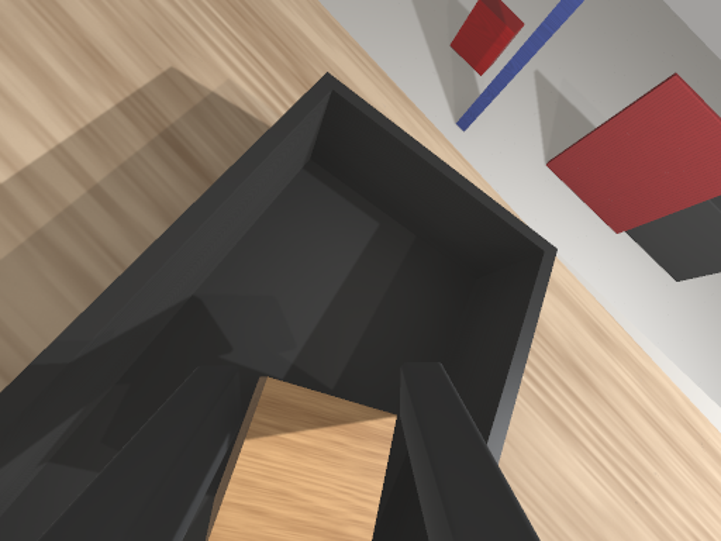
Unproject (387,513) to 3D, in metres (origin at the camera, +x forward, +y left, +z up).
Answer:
(0.134, -0.011, -0.102)

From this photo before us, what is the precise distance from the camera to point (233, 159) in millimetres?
166

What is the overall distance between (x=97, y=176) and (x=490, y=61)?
72.93 inches

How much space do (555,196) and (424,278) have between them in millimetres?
1658

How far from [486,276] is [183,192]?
164mm

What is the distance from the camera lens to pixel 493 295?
0.17 metres

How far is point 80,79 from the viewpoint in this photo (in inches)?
5.98

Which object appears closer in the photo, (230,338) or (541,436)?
(230,338)

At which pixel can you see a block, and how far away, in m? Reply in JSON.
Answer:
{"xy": [303, 468], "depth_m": 0.093}

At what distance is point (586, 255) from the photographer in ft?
4.85

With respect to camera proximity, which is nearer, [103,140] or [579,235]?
[103,140]

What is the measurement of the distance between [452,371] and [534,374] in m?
0.07

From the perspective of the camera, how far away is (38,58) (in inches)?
5.84

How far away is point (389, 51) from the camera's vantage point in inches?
56.66

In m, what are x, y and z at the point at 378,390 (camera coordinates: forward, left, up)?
(0.152, -0.008, -0.057)

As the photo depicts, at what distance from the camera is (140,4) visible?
0.573ft

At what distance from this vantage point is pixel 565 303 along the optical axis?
0.708 feet

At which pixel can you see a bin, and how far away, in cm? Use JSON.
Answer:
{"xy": [290, 307], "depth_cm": 15.0}

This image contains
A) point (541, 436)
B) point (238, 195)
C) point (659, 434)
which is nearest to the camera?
point (238, 195)
